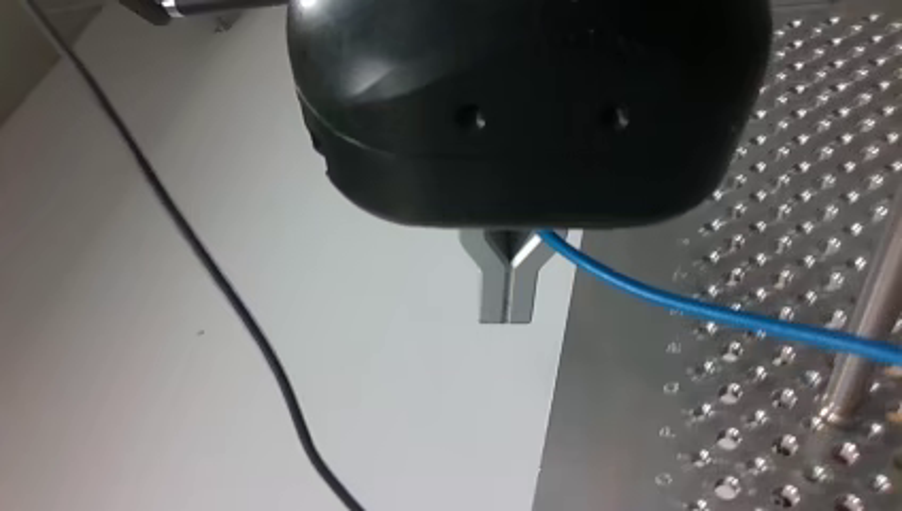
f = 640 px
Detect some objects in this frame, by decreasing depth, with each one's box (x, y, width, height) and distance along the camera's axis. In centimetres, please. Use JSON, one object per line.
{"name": "perforated metal plate", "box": [536, 15, 366, 496], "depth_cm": 26.8}
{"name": "metal rod", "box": [821, 189, 81, 235], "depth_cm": 19.6}

